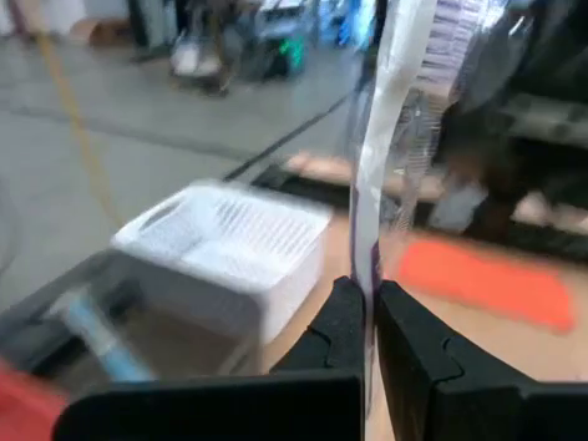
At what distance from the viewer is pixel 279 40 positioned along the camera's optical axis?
15.239 feet

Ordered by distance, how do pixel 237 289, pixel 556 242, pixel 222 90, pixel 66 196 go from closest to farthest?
pixel 237 289 < pixel 556 242 < pixel 66 196 < pixel 222 90

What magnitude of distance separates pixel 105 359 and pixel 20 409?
64 millimetres

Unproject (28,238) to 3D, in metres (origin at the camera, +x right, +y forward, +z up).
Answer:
(-1.320, 2.131, -0.091)

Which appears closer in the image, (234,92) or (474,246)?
(474,246)

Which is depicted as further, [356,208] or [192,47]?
[192,47]

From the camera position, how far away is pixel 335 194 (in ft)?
2.108

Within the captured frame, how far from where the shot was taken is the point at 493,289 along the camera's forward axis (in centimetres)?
45.7

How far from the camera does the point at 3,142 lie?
3250 millimetres

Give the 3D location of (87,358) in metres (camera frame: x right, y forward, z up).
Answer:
(-0.196, 0.402, -0.132)

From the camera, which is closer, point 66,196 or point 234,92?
point 66,196

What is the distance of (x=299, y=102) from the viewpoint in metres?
4.059

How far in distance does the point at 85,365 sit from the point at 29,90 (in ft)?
16.295

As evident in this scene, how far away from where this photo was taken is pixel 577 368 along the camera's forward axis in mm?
360

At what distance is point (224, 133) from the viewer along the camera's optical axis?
3.355 m

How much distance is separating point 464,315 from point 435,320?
39.3 cm

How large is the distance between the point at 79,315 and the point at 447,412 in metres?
0.398

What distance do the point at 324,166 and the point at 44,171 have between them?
2684 mm

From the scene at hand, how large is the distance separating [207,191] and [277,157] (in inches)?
97.16

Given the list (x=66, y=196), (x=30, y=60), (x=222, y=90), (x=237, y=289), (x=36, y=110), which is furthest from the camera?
(x=30, y=60)

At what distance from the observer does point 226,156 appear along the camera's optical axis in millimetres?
2989

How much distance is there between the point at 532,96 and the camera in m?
0.150

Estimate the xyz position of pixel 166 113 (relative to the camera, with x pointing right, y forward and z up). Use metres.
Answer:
(-1.153, 3.806, 0.972)
